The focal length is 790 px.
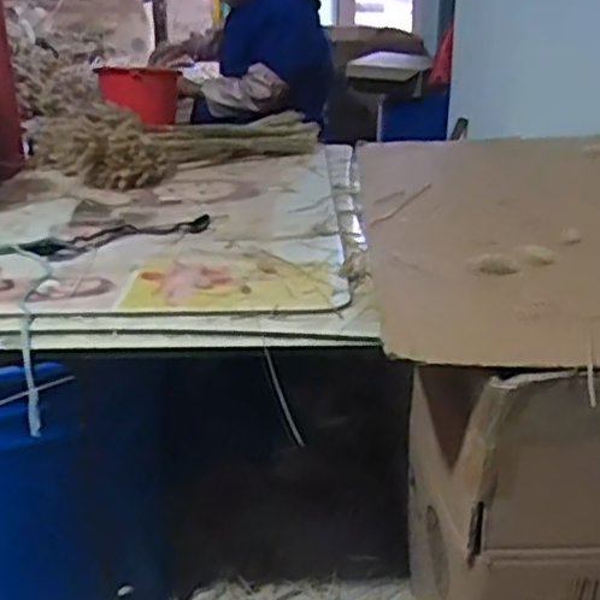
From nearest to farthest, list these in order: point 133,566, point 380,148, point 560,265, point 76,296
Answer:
point 560,265, point 76,296, point 133,566, point 380,148

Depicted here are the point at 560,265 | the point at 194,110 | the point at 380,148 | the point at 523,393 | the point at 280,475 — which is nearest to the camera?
the point at 523,393

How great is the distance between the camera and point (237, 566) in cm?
124.1

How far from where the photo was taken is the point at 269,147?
6.169ft

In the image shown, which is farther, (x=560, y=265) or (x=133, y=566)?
(x=133, y=566)

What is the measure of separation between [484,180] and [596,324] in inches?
18.01

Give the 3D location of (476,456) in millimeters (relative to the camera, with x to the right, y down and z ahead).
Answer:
(160, 141, 714)

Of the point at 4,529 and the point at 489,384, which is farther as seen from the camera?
the point at 4,529

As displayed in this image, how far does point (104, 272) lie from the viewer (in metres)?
1.10

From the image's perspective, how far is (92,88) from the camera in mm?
2279

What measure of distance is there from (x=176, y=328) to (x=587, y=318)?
45.2cm

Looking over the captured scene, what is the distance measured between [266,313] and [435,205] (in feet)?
0.99

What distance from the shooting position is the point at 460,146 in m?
1.29

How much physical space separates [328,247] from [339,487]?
505mm

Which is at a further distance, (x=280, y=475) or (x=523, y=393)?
(x=280, y=475)

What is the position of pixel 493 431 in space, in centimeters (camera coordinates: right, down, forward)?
(17.0, 11.5, 69.1)

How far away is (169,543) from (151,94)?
3.619ft

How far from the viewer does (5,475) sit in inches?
39.07

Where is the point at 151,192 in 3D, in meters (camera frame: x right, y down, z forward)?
(-0.281, -0.206, 1.509)

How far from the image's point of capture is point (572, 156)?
1219 mm

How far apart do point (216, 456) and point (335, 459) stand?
1.091ft

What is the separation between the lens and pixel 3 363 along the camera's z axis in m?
0.91

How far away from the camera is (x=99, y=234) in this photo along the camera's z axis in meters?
1.26
